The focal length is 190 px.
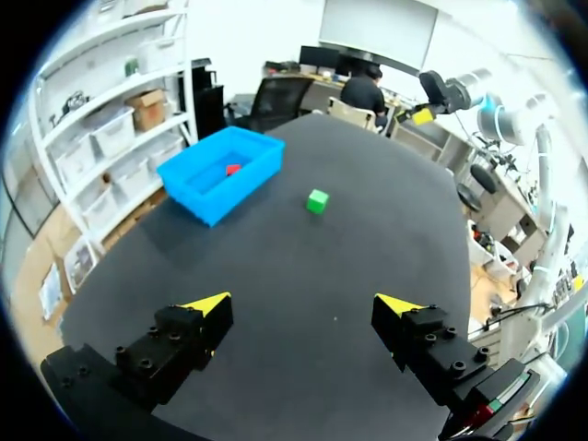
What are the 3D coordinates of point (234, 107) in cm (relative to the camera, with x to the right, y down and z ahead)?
(-55.5, -103.7, 151.5)

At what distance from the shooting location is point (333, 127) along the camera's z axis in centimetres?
68.6

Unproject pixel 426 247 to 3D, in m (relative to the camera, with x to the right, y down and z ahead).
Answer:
(0.279, 0.056, 0.340)

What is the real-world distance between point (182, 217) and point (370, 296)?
13.87 inches

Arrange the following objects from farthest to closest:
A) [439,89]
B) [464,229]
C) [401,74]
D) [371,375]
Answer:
1. [401,74]
2. [464,229]
3. [439,89]
4. [371,375]

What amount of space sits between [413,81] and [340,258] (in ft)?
9.594

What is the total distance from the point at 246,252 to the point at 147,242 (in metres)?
0.191

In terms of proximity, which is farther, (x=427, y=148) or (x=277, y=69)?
(x=427, y=148)

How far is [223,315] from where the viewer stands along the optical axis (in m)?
0.095

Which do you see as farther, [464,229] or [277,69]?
[277,69]

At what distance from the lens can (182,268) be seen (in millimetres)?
258

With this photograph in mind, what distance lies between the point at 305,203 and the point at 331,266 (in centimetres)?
14.1

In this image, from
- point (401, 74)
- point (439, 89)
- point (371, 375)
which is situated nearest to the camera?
point (371, 375)

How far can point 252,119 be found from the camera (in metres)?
1.191

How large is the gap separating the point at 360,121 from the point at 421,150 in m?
1.398

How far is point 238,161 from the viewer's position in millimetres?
454

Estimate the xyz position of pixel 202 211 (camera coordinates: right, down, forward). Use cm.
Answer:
(-15.0, -1.5, 29.3)

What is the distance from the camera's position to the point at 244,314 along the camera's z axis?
22.9cm

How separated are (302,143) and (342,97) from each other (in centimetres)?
150.0

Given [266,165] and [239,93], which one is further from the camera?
[239,93]

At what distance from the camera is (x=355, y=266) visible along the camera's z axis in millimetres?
299

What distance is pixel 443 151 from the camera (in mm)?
1913

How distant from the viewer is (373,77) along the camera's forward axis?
1.405 metres
